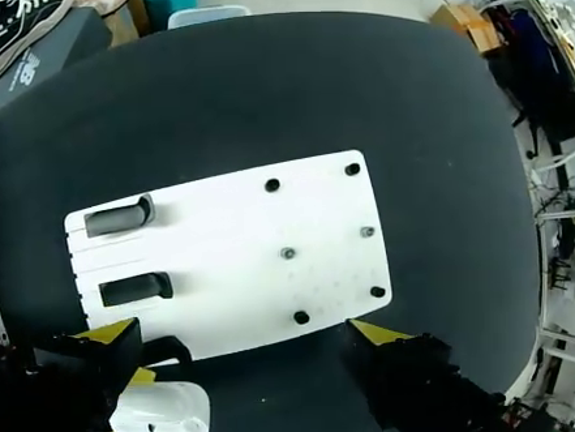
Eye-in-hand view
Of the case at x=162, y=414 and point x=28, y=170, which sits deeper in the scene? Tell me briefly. Point x=28, y=170 is more distant.
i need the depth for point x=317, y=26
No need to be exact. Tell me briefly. Close to 28 cm.
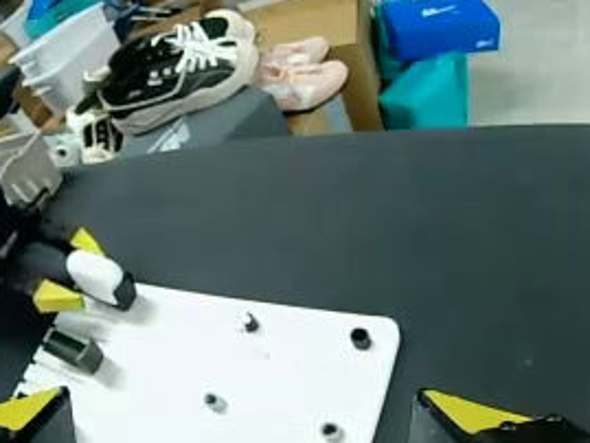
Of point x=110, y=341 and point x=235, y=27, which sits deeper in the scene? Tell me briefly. Point x=235, y=27 is more distant.
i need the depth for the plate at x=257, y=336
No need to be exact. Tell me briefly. Close to 31 cm.
